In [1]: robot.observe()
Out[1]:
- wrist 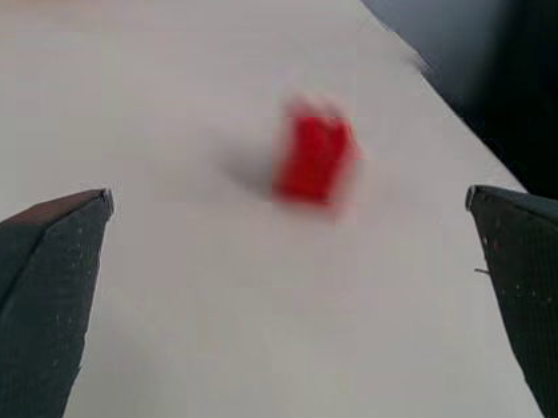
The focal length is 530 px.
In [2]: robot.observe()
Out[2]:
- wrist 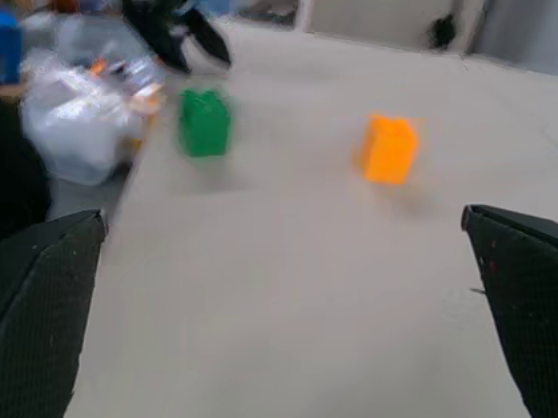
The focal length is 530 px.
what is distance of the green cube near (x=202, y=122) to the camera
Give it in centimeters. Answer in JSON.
{"value_cm": 35.9}
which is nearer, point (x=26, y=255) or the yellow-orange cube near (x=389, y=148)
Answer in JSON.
{"value": "point (x=26, y=255)"}
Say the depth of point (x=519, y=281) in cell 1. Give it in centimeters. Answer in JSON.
{"value_cm": 8.7}
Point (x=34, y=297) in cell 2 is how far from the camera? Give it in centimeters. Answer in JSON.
{"value_cm": 7.0}
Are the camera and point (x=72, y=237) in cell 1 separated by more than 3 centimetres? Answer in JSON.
{"value": true}
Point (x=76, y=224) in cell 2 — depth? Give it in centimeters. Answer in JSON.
{"value_cm": 9.0}
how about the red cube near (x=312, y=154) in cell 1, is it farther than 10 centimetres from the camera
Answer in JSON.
{"value": true}
